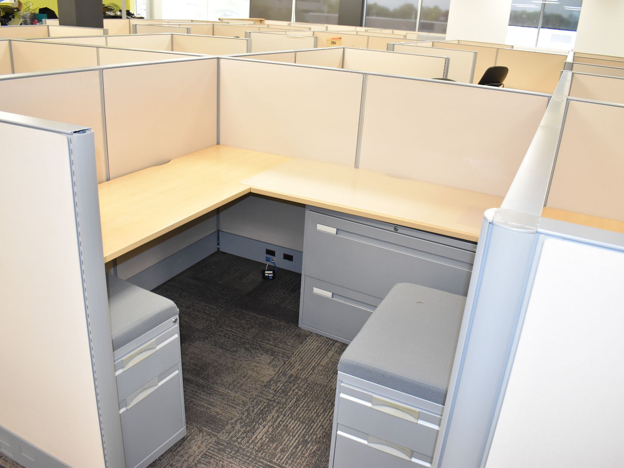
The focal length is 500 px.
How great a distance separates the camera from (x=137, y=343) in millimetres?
1377

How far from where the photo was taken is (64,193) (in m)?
1.05

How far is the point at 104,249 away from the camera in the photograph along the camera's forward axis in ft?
4.74

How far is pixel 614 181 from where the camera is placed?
195cm

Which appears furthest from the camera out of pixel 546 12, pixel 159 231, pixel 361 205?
pixel 546 12

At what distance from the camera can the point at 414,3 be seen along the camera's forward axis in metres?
9.55

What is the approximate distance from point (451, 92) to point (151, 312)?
152 centimetres

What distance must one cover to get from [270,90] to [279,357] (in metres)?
1.30

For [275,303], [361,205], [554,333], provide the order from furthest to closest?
[275,303] → [361,205] → [554,333]

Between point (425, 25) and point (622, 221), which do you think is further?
point (425, 25)

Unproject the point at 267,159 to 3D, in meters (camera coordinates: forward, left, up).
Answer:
(2.49, 0.22, 0.37)

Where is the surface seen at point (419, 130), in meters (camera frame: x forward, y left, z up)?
(2.24, -0.48, 0.47)

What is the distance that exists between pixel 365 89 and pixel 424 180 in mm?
496

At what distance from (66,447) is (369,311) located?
124 cm

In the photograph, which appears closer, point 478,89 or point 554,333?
point 554,333

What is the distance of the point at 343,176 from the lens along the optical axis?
230 cm

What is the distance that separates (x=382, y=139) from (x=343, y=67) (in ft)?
6.38

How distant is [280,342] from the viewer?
2.26m

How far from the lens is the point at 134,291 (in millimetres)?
1503

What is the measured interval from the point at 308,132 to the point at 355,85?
34 cm

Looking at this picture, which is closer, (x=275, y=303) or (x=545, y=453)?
(x=545, y=453)

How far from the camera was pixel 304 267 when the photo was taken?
2244mm

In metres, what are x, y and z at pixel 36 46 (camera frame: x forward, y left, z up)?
(2.85, 1.59, 1.08)
